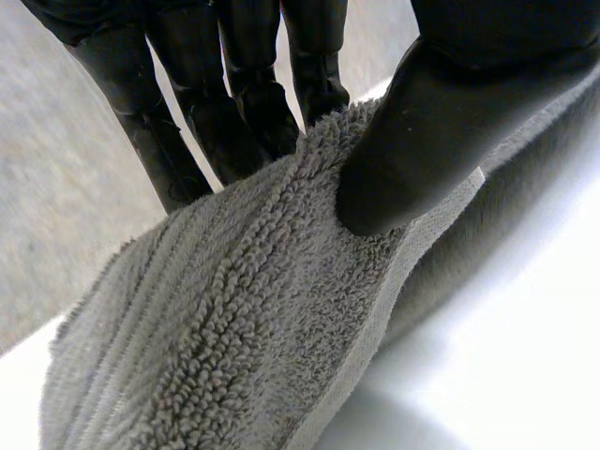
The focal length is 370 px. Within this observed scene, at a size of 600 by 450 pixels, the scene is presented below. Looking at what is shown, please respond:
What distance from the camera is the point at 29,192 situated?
0.505 m

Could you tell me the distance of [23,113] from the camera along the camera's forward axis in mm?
496

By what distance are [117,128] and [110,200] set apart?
11.1 cm

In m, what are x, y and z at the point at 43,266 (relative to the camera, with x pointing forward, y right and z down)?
(0.520, -0.367, 0.055)

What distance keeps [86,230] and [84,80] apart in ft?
0.726

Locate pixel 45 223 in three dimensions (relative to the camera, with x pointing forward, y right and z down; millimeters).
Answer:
(518, -363, -6)

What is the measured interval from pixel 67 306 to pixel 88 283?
0.135ft

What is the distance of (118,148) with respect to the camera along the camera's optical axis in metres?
0.570

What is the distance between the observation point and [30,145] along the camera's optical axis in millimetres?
502

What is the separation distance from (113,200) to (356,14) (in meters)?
0.692

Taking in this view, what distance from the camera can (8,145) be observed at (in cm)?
48.8

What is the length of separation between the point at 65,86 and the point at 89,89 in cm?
3.1

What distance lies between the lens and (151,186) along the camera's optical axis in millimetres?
604

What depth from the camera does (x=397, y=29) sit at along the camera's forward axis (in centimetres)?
96.0

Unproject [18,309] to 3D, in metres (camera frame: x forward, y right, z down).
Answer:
(0.505, -0.391, 0.113)

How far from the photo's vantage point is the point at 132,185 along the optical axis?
23.08 inches

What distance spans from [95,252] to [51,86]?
9.60 inches

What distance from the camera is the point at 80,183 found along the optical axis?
54.1 centimetres
